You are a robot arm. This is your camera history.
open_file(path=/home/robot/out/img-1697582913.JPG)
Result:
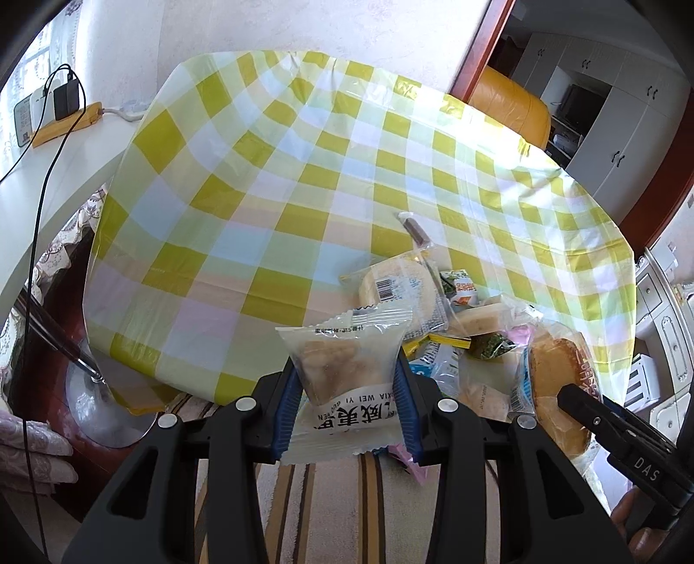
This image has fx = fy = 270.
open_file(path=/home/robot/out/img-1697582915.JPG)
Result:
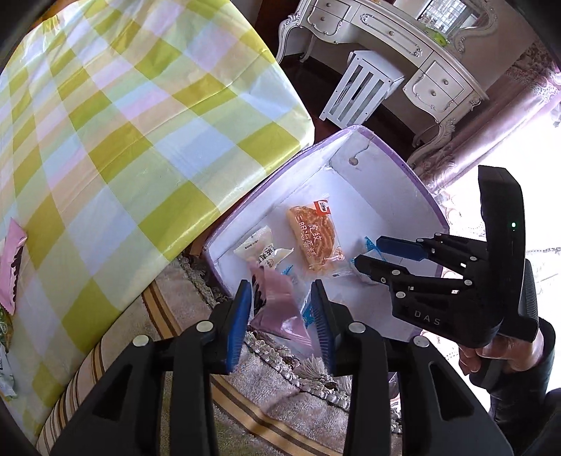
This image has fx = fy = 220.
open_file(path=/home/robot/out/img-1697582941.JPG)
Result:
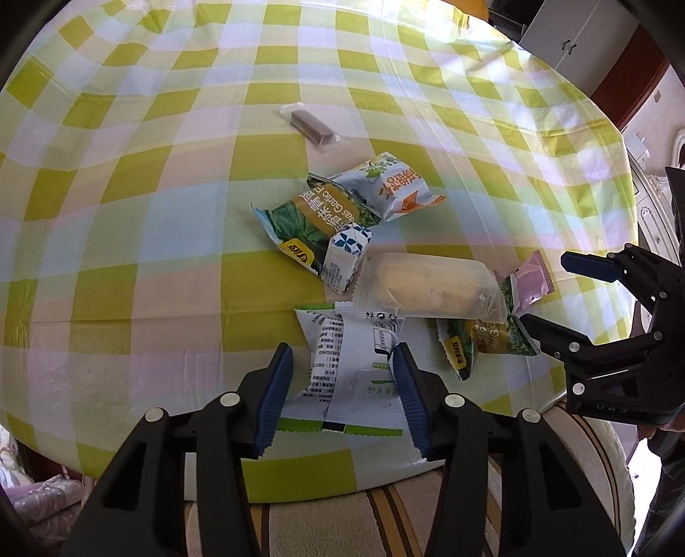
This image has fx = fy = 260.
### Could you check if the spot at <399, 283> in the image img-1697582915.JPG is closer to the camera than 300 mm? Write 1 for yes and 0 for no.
1

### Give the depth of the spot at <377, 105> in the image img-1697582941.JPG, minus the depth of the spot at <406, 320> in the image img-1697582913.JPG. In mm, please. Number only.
122

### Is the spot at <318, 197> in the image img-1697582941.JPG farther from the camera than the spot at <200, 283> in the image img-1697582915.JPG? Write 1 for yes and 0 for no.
0

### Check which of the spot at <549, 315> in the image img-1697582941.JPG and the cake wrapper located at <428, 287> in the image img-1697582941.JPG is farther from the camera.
spot at <549, 315> in the image img-1697582941.JPG

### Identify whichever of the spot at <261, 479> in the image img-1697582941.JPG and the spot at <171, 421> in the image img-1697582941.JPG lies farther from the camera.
spot at <261, 479> in the image img-1697582941.JPG

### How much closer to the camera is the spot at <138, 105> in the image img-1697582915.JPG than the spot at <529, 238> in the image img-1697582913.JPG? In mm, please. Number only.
276

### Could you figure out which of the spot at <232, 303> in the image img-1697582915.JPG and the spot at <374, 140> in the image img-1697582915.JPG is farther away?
spot at <374, 140> in the image img-1697582915.JPG

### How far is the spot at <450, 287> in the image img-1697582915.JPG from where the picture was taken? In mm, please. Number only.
116

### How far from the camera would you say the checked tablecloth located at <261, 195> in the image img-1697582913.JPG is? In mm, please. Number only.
319

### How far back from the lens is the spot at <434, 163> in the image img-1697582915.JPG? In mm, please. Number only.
922

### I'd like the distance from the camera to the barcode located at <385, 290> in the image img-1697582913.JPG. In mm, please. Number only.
223

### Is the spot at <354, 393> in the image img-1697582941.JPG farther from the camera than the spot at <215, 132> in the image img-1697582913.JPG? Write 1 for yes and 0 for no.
0

